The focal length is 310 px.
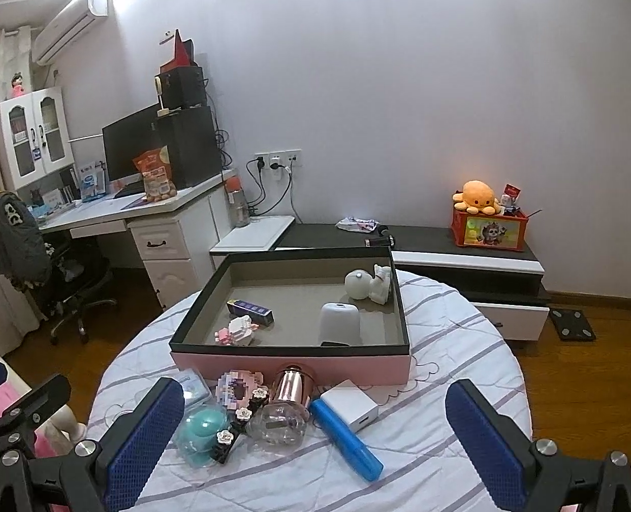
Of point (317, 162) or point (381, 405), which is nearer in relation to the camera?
point (381, 405)

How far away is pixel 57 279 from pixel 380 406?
6.463ft

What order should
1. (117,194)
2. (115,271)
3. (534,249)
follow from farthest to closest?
(115,271), (117,194), (534,249)

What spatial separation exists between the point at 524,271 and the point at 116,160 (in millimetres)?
2171

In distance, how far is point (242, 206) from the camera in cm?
157.1

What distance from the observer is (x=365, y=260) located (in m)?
0.514

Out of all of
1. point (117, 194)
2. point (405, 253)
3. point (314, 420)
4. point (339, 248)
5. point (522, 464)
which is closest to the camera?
point (522, 464)

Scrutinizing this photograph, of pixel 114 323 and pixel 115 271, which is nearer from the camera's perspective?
pixel 114 323

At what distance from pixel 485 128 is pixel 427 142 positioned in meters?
0.290

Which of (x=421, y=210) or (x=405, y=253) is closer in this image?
(x=405, y=253)

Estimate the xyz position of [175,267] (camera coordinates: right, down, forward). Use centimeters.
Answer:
(-62.5, 3.8, 129.9)

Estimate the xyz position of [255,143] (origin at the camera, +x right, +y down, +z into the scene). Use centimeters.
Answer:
(-30.2, -58.1, 151.0)

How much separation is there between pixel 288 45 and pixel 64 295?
73.11 inches

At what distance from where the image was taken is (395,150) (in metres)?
1.365

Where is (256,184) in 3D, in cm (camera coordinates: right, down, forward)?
(-30.7, -38.2, 160.9)

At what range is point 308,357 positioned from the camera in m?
0.318

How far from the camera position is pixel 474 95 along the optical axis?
3.744 ft

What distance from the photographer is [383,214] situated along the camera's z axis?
1.519 metres

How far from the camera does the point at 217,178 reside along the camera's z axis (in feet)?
4.760

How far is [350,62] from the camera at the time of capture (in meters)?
1.220

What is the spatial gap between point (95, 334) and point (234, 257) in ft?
5.539

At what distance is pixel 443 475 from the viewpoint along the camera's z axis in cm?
21.2

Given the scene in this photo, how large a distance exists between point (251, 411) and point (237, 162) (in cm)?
150.1
